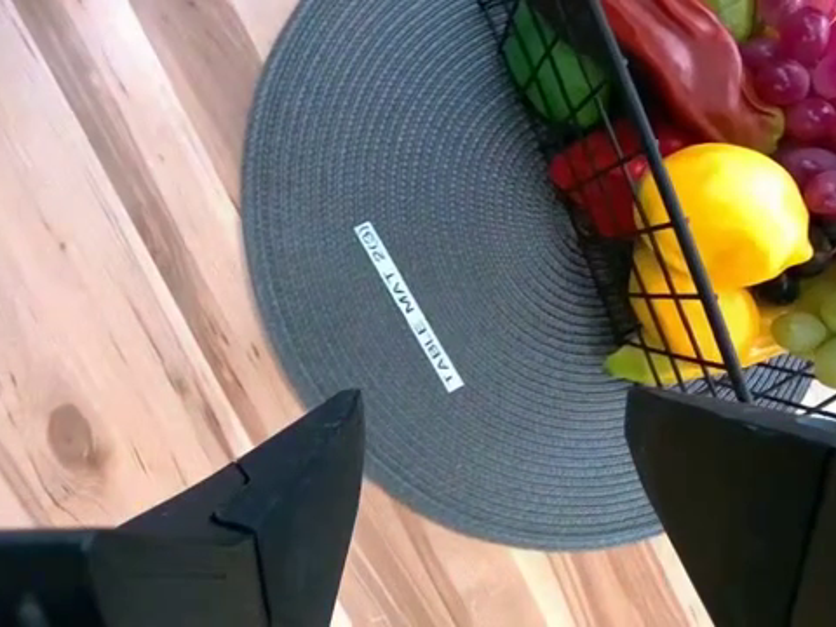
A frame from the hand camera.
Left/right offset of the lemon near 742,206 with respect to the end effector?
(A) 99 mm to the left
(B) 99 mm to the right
(B) 99 mm to the right
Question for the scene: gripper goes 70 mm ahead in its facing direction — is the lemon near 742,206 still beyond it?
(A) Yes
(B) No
(A) Yes
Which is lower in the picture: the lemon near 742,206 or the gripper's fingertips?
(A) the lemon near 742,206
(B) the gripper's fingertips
(B) the gripper's fingertips
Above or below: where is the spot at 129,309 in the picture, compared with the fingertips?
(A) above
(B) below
(A) above
